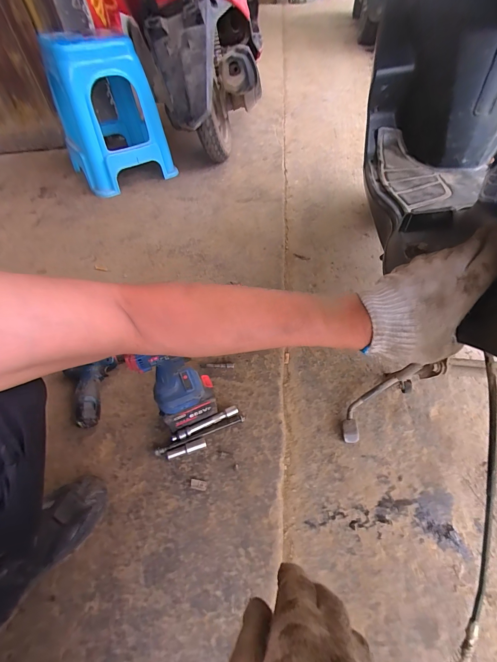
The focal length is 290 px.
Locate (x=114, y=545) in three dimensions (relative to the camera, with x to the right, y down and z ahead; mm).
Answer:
(-234, 376, 513)

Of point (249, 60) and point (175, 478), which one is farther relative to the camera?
point (249, 60)

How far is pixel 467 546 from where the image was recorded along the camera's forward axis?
519mm

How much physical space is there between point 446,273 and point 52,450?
0.746 meters

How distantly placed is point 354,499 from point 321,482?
0.219ft

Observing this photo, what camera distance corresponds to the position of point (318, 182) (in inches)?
53.62

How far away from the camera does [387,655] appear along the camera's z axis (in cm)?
44.0

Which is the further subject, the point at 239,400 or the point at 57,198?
the point at 57,198

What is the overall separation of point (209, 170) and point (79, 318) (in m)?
1.372

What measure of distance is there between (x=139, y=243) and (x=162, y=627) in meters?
1.003

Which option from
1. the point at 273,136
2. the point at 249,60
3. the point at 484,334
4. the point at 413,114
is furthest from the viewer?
the point at 273,136

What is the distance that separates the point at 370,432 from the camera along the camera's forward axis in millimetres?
652

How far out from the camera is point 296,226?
117.2 cm

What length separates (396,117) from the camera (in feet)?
2.600

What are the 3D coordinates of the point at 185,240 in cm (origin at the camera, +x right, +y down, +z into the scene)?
(-22.3, -32.3, 103.8)

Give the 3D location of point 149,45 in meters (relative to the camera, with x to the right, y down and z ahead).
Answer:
(-0.375, -1.085, 1.112)

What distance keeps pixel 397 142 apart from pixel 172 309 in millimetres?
856

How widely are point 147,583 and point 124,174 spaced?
1.533 meters

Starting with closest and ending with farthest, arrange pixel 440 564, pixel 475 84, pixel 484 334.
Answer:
pixel 484 334 < pixel 440 564 < pixel 475 84

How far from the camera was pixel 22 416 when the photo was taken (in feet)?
0.855

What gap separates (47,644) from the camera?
1.434 ft

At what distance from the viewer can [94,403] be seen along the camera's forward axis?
63.1 cm

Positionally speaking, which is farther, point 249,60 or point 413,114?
point 249,60
